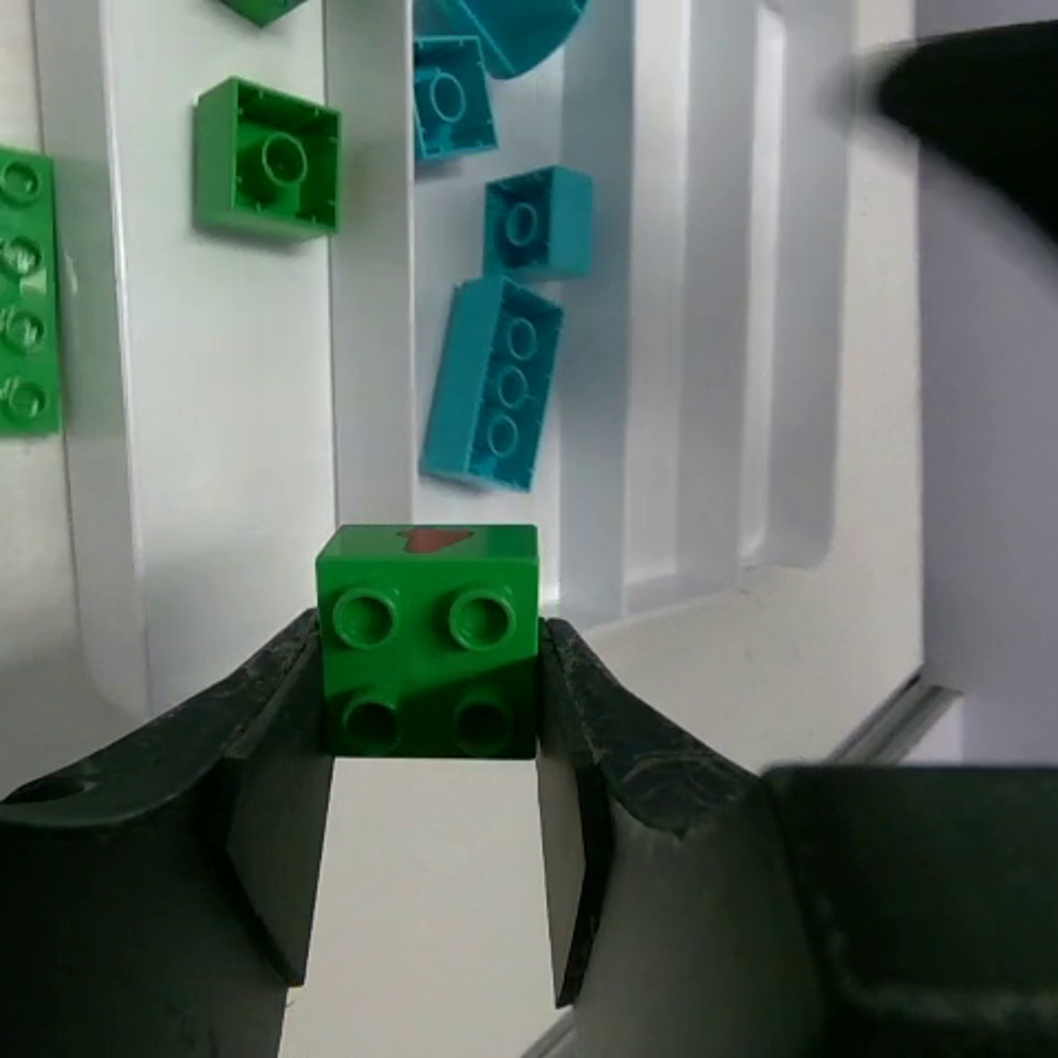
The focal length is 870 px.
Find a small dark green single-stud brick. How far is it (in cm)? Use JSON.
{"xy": [267, 144], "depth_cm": 21.5}
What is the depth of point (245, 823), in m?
0.09
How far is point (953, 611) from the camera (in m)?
0.65
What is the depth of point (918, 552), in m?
0.60
